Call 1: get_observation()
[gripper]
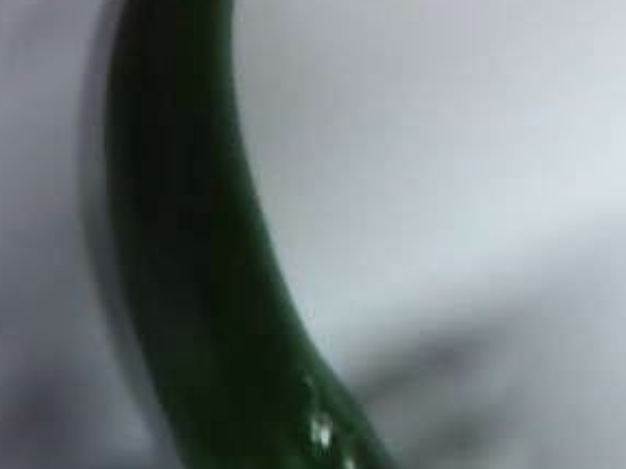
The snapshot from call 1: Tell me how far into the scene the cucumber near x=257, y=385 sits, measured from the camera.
13.3 centimeters

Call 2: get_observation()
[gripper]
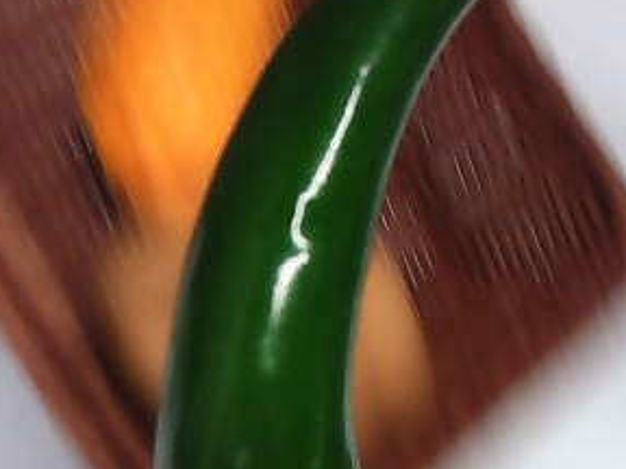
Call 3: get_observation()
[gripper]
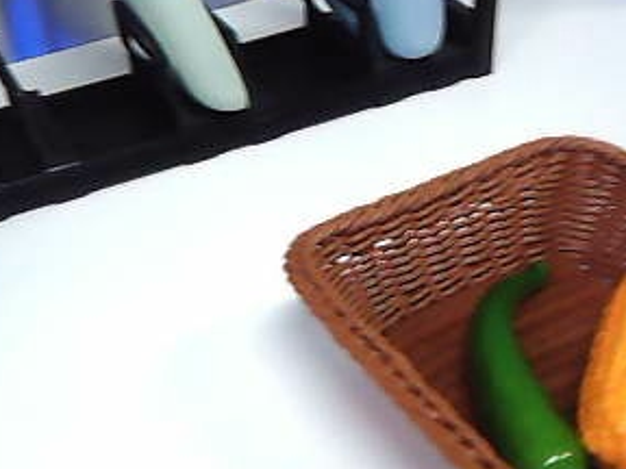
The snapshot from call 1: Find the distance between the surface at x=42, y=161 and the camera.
16.0 centimeters

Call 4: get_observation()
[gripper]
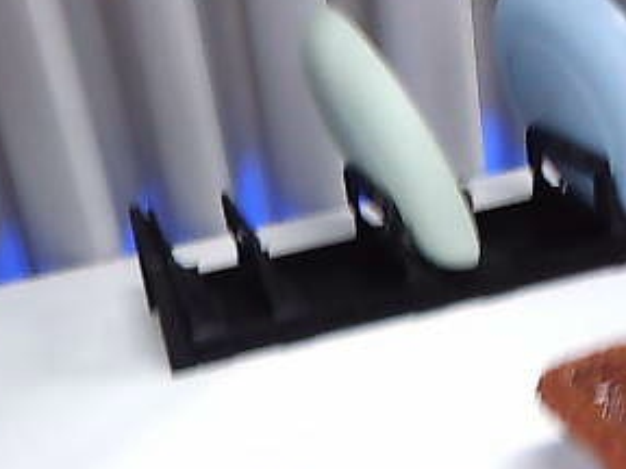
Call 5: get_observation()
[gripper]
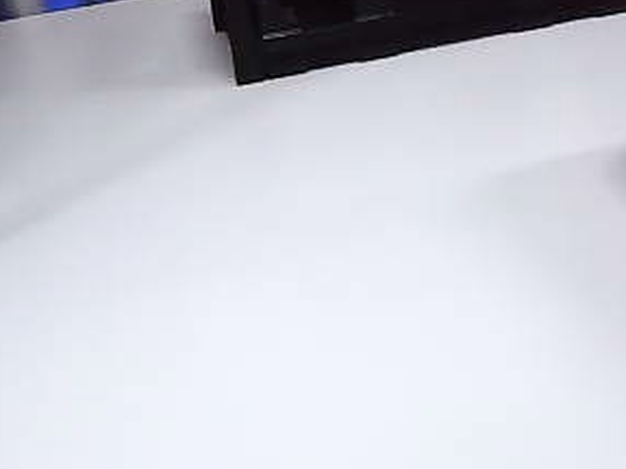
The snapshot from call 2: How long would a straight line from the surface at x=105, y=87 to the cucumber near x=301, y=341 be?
15.8 centimeters

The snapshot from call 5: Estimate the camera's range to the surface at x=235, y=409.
31.7 centimeters

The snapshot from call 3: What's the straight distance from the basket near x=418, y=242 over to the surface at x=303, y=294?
8.6 centimeters

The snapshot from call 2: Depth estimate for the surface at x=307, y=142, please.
11.4 centimeters

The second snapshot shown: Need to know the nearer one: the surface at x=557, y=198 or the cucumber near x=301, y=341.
the cucumber near x=301, y=341

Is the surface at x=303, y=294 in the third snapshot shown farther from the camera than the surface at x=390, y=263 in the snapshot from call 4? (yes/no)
no

